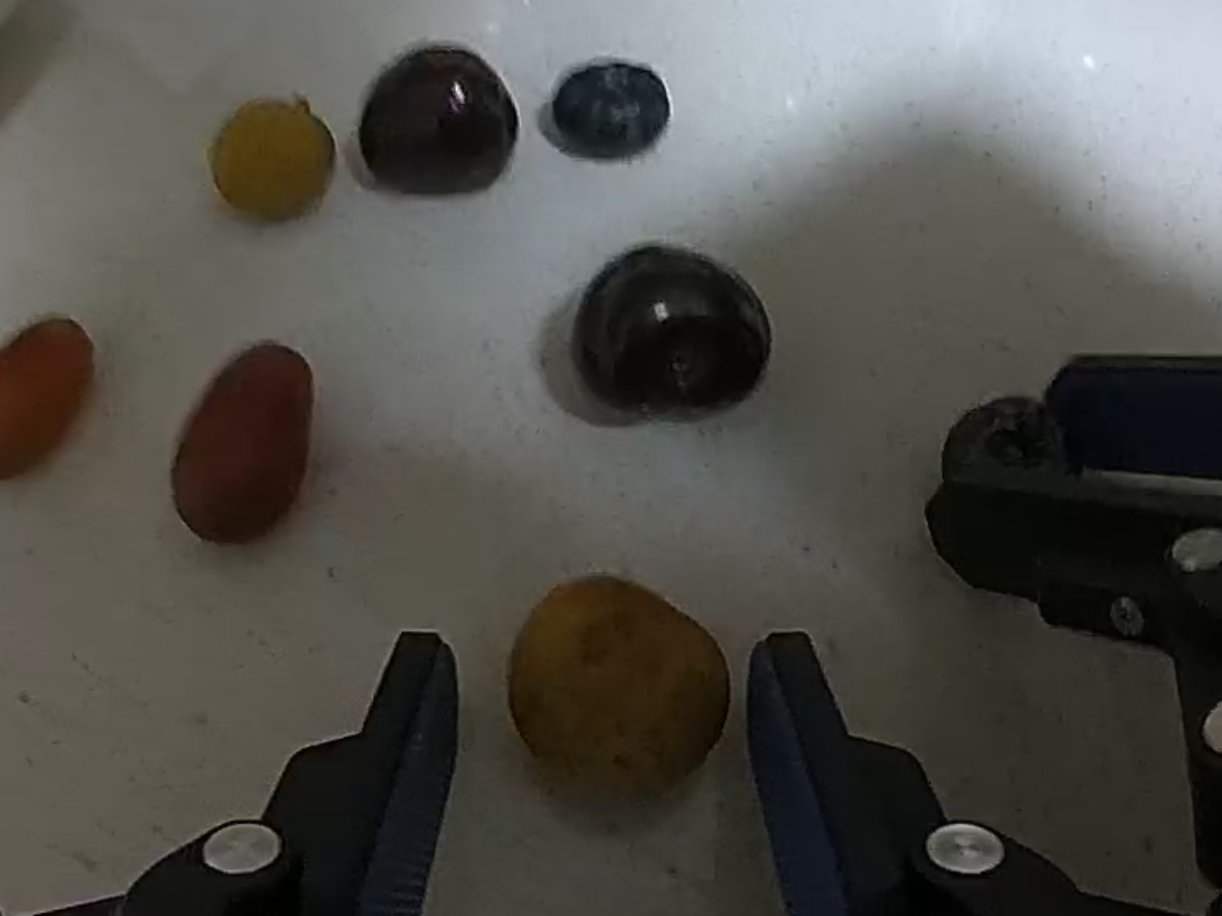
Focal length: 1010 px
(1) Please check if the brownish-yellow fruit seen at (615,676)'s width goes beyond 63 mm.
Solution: nope
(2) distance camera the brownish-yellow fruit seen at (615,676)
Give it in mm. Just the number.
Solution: 110
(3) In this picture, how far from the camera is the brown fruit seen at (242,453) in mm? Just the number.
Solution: 136
